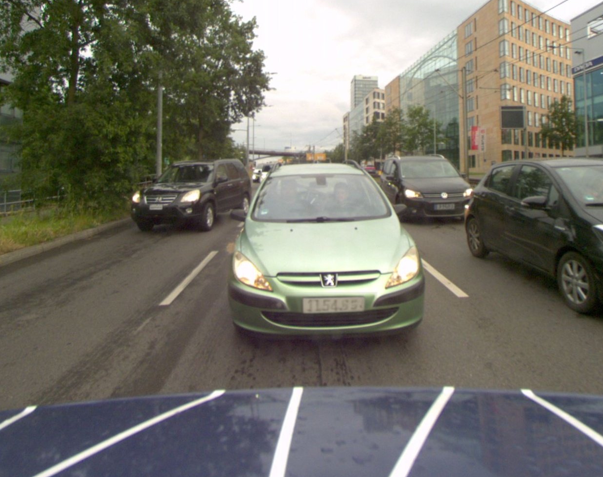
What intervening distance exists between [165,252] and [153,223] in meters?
1.24

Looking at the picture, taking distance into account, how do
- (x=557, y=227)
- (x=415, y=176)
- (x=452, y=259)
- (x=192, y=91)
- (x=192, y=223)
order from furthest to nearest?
(x=192, y=91)
(x=415, y=176)
(x=192, y=223)
(x=452, y=259)
(x=557, y=227)

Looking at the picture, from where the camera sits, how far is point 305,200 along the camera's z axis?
6.35m

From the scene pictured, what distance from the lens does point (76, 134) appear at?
10886 millimetres

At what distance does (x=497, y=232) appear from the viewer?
5.92 m

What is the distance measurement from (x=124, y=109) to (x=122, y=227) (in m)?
3.09

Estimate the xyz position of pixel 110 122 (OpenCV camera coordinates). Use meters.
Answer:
(-4.75, -2.89, 10.80)

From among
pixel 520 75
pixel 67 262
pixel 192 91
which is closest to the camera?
pixel 67 262

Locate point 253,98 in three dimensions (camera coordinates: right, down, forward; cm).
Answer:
(-288, -862, 2635)

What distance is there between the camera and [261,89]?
990 inches

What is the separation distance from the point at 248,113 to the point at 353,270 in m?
24.1

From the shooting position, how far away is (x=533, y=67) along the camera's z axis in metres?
71.2

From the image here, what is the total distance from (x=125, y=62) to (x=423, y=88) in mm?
23300

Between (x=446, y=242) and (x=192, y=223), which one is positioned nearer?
(x=446, y=242)

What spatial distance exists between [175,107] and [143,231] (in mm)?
15652

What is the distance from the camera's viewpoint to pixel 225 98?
2588 centimetres

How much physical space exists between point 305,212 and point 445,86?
993 inches

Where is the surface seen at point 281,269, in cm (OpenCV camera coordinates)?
(-16, 24, 379)

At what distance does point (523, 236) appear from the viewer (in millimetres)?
5151

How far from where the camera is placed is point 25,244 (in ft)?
28.1

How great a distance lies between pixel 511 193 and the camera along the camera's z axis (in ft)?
19.5

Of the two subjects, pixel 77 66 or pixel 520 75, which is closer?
pixel 77 66

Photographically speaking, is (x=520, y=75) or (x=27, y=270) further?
(x=520, y=75)
